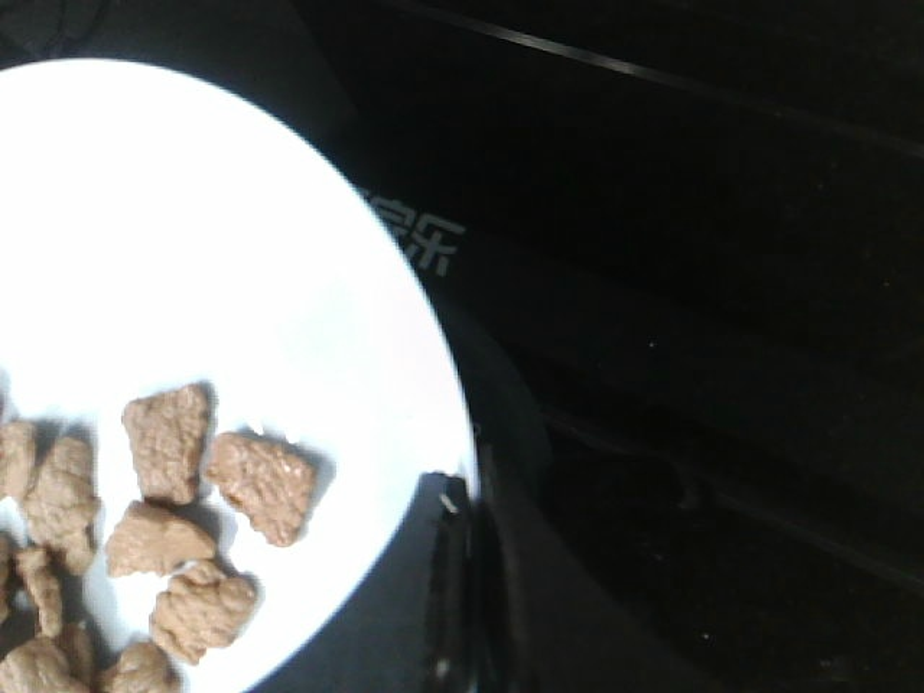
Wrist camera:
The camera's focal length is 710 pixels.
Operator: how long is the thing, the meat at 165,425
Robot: approx. 24 mm
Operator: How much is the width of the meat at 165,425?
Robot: approx. 16 mm
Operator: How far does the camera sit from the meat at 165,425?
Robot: approx. 157 mm
